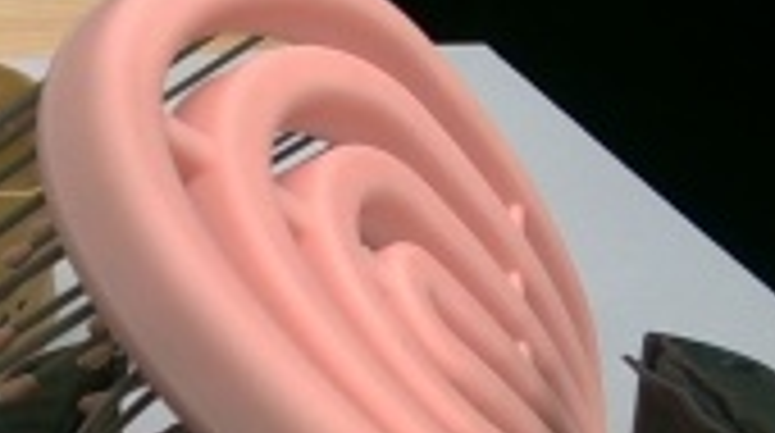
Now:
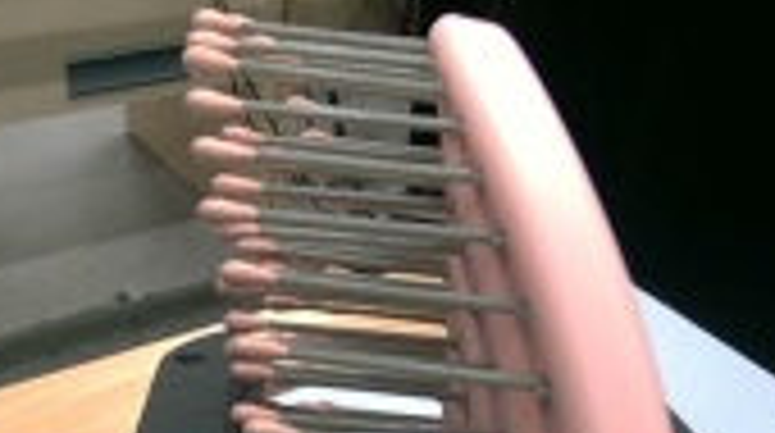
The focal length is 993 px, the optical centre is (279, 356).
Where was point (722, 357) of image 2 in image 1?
[570, 135]
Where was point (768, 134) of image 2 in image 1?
[615, 8]
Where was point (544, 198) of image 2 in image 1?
moved
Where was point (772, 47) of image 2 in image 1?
out of view
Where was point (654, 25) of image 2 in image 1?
out of view
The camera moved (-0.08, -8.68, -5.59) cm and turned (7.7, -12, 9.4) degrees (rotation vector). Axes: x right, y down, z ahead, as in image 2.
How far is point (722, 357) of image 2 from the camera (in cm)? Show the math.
Match in image 1: (570, 135)
Lens distortion: small
Corrected for the turn = (570, 135) rotated by (-7.7, 12, -9.4) degrees = (770, 195)
Shift in y = 195 − 357 = -162 px
Pixels from centre = 195 − 356 = -161 px
Depth = (focal length × move down − pixels from centre × move ahead) / shift = (993 × (-8.68) − (-161) × (-5.59)) / (-162) = (-8619.24 − 899.99) / (-162) = -9519.23 / (-162) = 58.8 cm
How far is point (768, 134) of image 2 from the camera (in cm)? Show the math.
Match in image 1: (615, 8)
Lens distortion: small
Corrected for the turn = (615, 8) rotated by (-7.7, 12, -9.4) degrees = (790, 58)
Shift in y = 58 − 134 = -76 px
Pixels from centre = 58 − 356 = -298 px
Depth = (focal length × move down − pixels from centre × move ahead) / shift = (993 × (-8.68) − (-298) × (-5.59)) / (-76) = (-8619.24 − 1665.82) / (-76) = -10285.06 / (-76) = 135.3 cm
